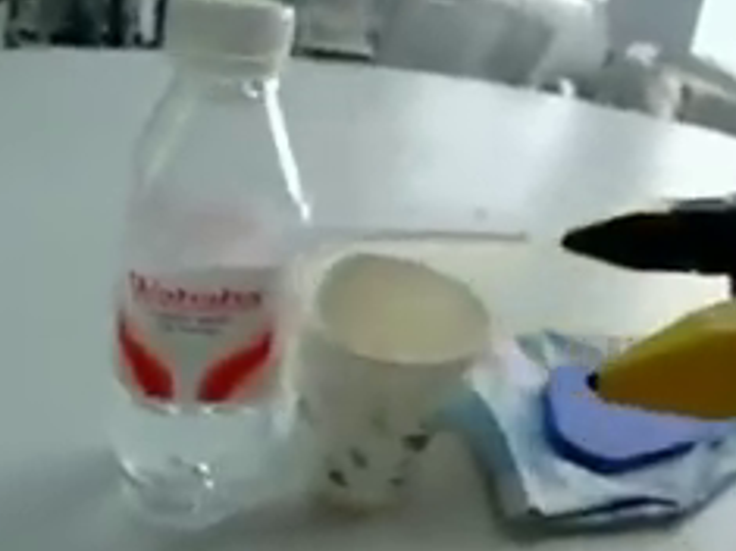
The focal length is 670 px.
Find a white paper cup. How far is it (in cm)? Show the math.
Pixel: (396, 336)
Endpoints: (317, 487), (428, 266)
Size in pixels = √((428 − 317)² + (487 − 266)²) = 247 px
True size ≈ 9.6 cm
Depth = focal length × true size / size in pixels = 670 × 9.6 / 247 = 26.0 cm
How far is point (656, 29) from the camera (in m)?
2.43
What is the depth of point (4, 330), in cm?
31.3
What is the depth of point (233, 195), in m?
0.17
